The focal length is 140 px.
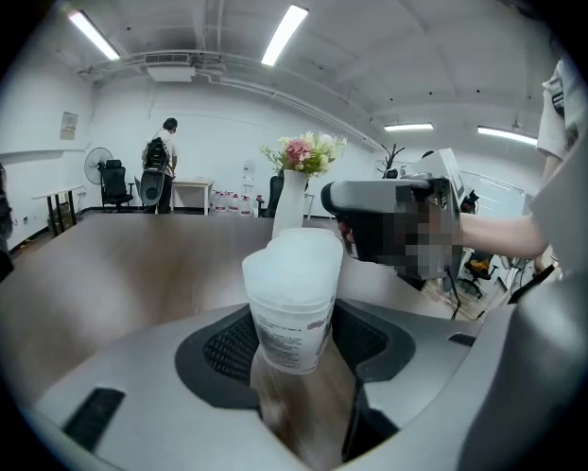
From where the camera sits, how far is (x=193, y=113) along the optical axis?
1.91 m

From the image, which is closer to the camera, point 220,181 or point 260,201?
point 260,201

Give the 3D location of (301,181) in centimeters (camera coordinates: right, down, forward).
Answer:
(1.9, -14.5, 36.4)

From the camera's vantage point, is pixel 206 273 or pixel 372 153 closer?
pixel 206 273

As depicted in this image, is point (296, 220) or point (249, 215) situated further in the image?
point (249, 215)

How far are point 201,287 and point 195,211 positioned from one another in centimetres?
315.5

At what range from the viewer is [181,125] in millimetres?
1904

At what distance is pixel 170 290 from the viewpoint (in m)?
0.20

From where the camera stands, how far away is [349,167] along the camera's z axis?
3895 millimetres

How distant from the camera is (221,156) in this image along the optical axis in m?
2.50

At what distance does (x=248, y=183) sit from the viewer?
288.2 cm

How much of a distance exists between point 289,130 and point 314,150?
337.4 cm

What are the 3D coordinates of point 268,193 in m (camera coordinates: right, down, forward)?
(-0.580, -0.975, 3.195)

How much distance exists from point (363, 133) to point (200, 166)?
4.02 m

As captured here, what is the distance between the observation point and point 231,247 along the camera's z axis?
0.39 meters

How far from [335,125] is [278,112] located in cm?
140.1

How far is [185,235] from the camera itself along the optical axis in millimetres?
398

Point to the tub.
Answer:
(288,316)
